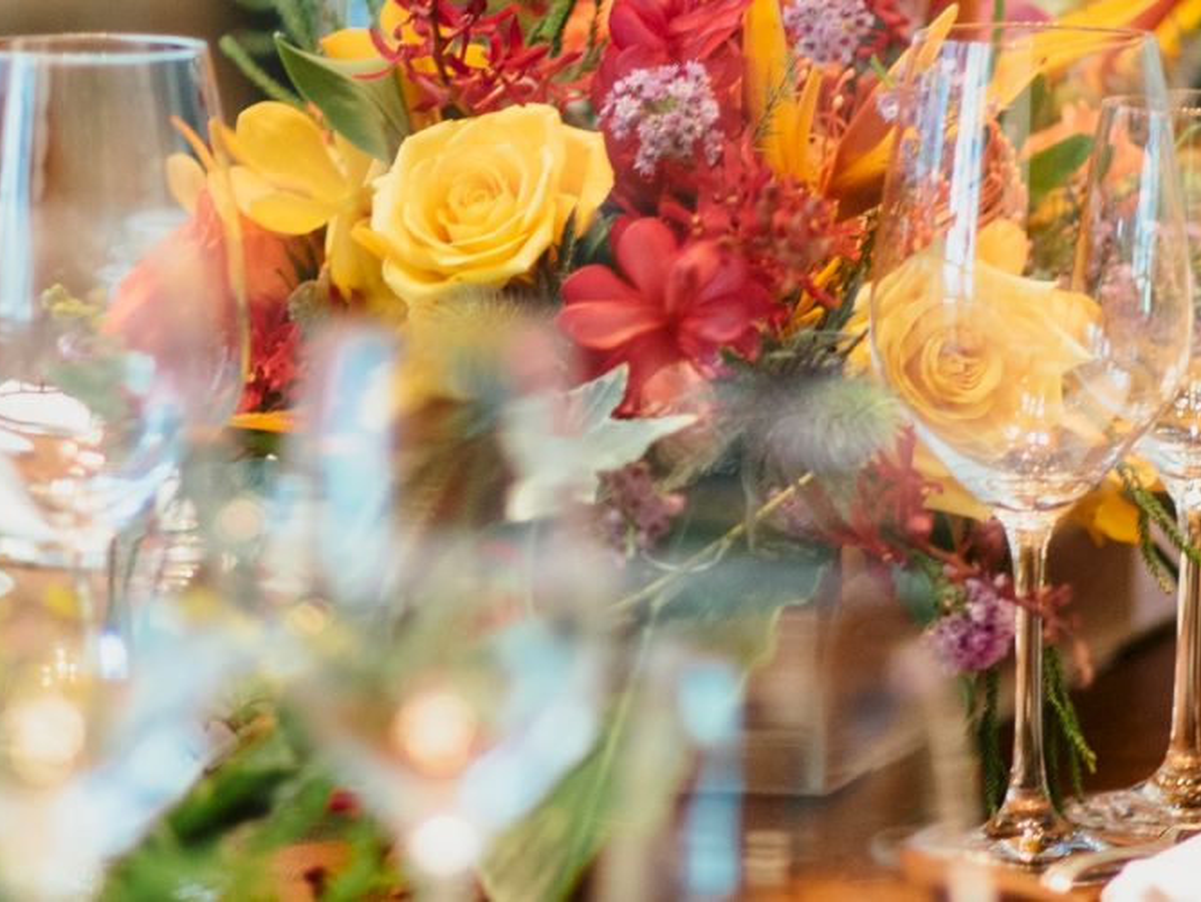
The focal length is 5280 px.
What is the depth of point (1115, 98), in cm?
134.3
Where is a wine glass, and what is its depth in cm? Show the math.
Pixel: (1026, 307)
Opposite edges: (1026, 26), (1026, 863)
Size in pixels = 863 − 26 = 837 px
Actual size ≈ 21.3 cm
Depth = focal length × actual size / size in pixels = 5280 × 21.3 / 837 = 134.4 cm
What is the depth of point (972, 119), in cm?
133.1
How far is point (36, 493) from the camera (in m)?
1.316
